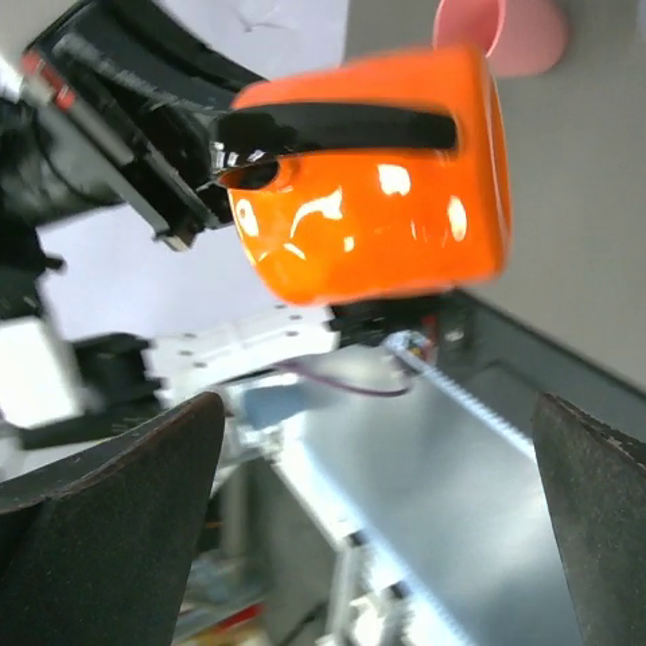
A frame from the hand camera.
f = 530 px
how far left-right is the pale pink cup relative to the hand
Measure in meters. Tell me briefly.
Best guess: 0.113 m to the right.
Forward distance along the approach axis, fingertips to the pale pink cup in meters? Tell me briefly.
Approximately 0.376 m.
